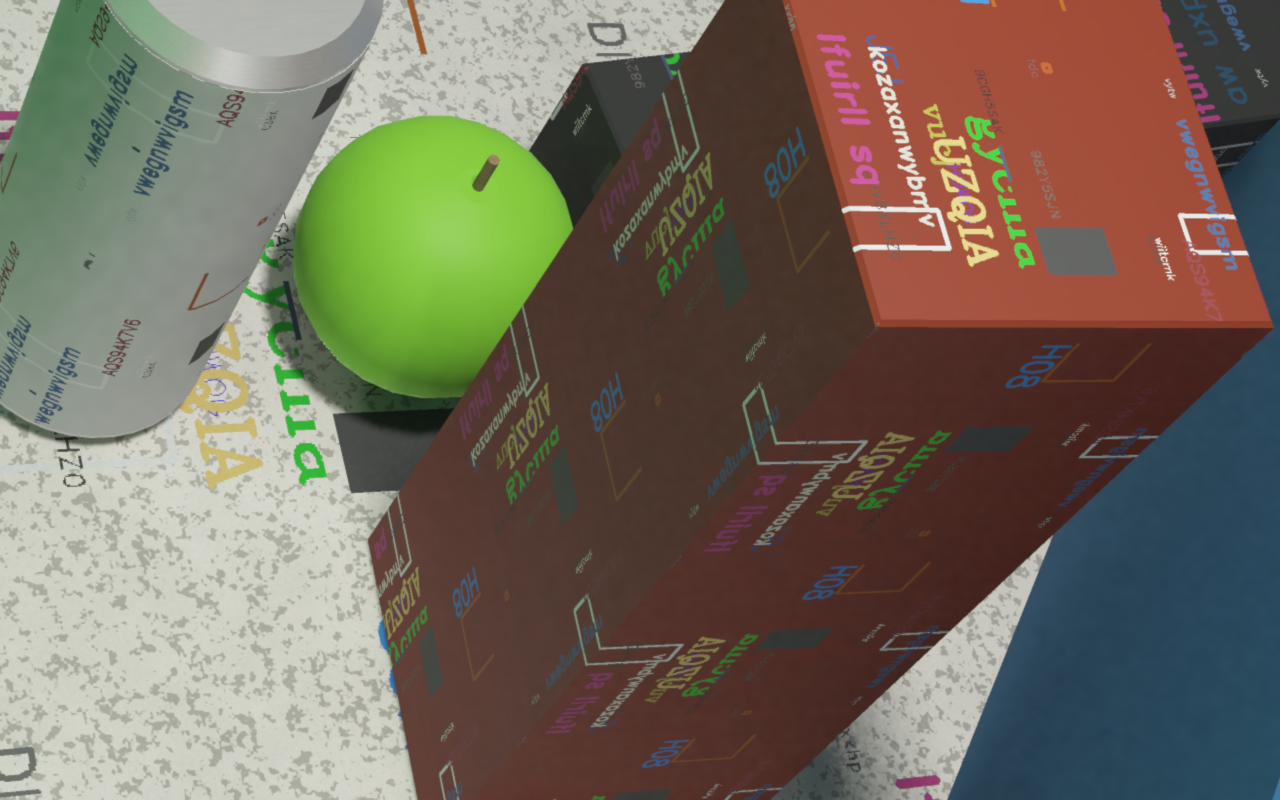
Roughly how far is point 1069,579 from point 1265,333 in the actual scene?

8.0 in

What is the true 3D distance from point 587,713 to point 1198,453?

6.0 in

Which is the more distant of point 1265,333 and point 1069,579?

point 1069,579

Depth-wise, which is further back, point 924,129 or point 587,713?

point 587,713

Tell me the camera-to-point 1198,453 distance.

24.4 in

